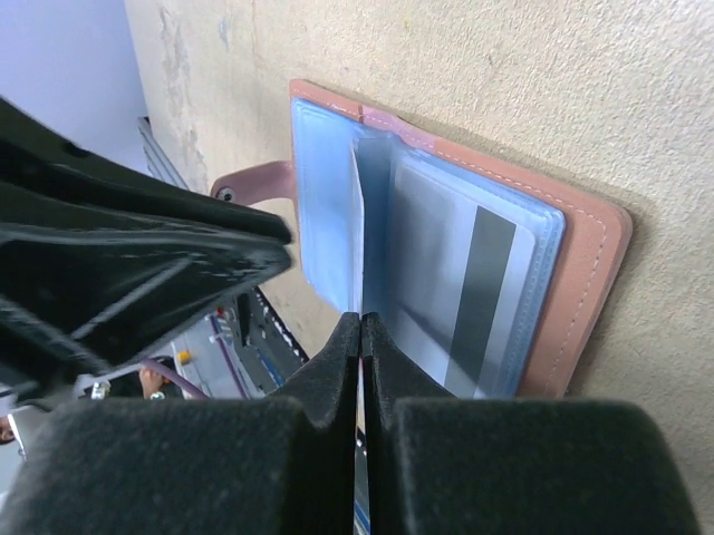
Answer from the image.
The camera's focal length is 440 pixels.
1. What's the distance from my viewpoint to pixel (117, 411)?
The camera is 34 millimeters from pixel (117, 411).
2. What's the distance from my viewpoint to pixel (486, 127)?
The camera is 117 millimeters from pixel (486, 127).
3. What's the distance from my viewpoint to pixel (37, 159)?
The camera is 138 millimeters from pixel (37, 159).
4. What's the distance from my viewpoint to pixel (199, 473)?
The camera is 31 millimeters from pixel (199, 473).
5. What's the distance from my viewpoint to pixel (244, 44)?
The camera is 237 millimeters from pixel (244, 44).
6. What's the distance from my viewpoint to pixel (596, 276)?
The camera is 98 millimeters from pixel (596, 276).
